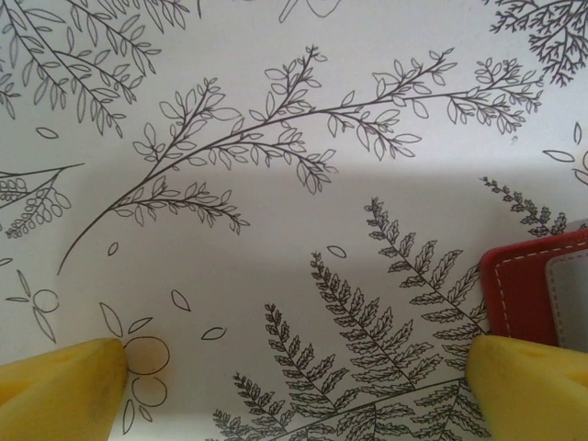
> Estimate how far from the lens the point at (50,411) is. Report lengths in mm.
63 millimeters.
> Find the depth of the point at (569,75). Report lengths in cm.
Estimated at 8.6 centimeters.
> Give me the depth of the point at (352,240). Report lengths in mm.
About 91 millimeters from the camera.
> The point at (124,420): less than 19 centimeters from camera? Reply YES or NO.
YES
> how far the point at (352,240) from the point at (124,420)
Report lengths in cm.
Straight line: 7.9 centimeters.
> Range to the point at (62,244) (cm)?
9.4 centimeters.
